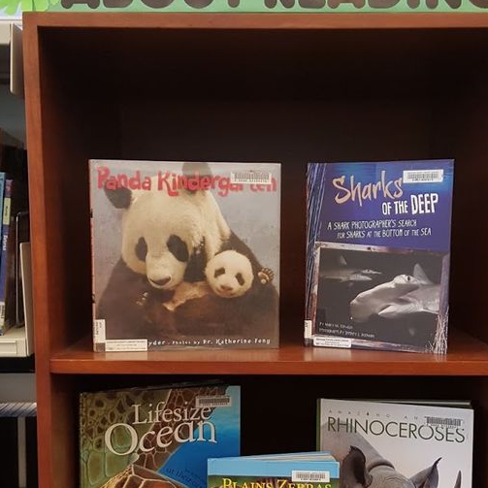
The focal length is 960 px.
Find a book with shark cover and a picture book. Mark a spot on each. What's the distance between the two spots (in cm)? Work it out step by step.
Book with shark cover: pixel (378, 255), depth ~ 126.8 cm
Picture book: pixel (150, 482), depth ~ 135.4 cm
Difference in the image plane ~ 44.2 cm
Depth difference = 135.4 - 126.8 = 8.6 cm
Distance = sqrt(difference in the image plane**2 + depth difference**2) = sqrt(44.2**2 + 8.6**2) = 45.0 cm
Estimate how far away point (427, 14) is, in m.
1.156
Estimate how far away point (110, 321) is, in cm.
125.5
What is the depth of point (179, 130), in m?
1.543
